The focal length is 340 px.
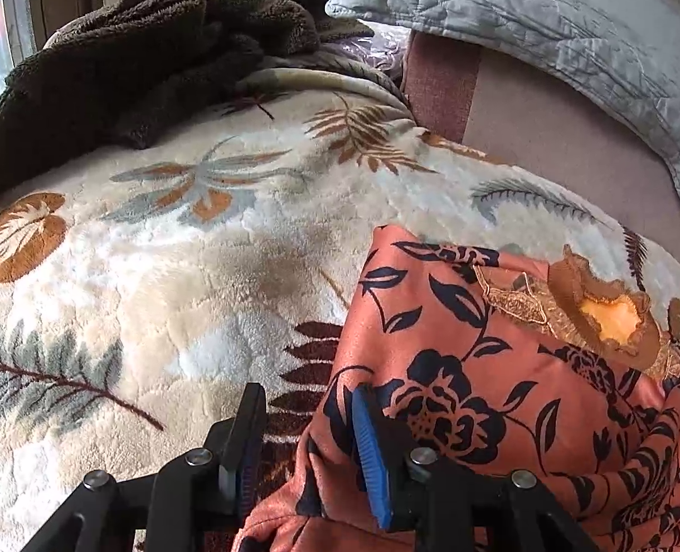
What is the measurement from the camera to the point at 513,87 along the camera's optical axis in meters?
0.376

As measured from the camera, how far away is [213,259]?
0.548ft

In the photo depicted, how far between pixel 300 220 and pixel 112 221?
0.453 ft

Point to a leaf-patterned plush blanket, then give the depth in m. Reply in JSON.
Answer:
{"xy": [150, 278], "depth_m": 0.164}

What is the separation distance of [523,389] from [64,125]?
429 mm

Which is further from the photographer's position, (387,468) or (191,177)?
(191,177)

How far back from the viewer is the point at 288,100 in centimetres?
37.0

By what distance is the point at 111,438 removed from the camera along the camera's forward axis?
0.369 ft

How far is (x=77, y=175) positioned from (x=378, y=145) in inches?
12.00

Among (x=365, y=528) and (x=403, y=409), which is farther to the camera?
(x=403, y=409)

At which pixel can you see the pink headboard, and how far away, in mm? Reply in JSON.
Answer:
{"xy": [555, 133], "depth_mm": 389}

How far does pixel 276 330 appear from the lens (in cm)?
16.5

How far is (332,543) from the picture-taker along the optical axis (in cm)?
9.3

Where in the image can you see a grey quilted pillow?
[555, 33]

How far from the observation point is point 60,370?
129mm

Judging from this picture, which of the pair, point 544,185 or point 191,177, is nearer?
point 191,177

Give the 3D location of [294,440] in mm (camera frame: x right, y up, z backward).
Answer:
(-19, -71, -136)

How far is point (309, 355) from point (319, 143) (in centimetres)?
20.7

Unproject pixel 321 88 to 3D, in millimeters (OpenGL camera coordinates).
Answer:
(-18, 244, -396)

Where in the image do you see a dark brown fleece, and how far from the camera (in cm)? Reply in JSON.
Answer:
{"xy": [127, 67], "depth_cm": 25.4}

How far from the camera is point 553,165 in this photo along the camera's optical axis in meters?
0.417
